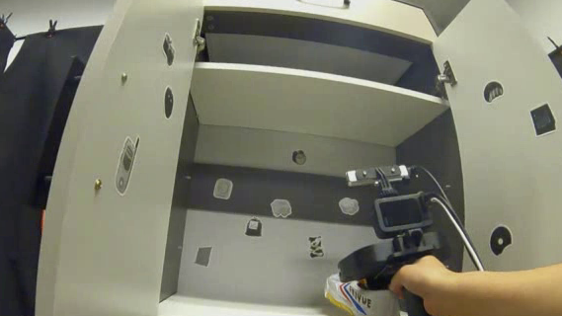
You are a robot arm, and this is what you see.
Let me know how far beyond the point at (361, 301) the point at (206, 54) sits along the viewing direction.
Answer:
approximately 323 millimetres
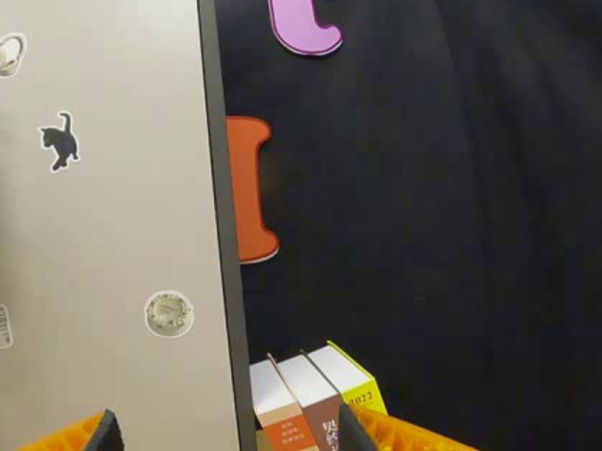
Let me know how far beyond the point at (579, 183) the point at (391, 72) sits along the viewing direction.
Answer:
approximately 214 millimetres
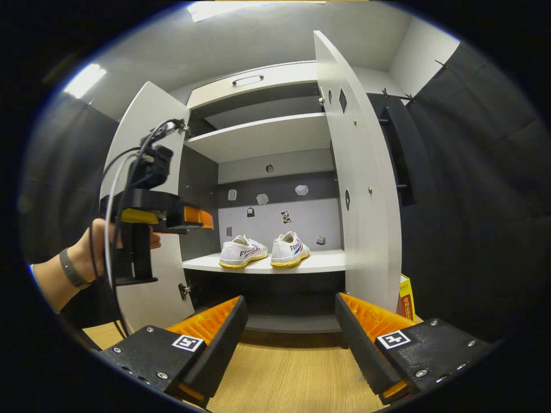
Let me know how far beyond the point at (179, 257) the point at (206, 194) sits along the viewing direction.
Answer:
approximately 208 millimetres
